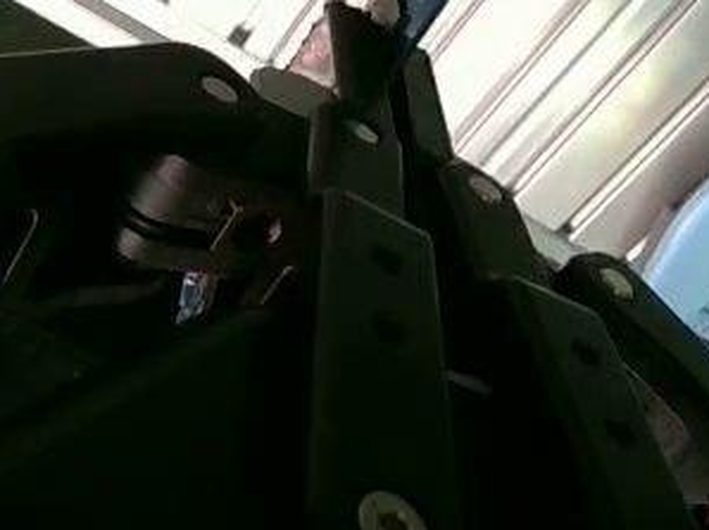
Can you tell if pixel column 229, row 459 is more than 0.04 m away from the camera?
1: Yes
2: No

1

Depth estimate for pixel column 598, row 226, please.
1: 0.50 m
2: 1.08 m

1

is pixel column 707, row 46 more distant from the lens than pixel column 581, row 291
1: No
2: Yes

2

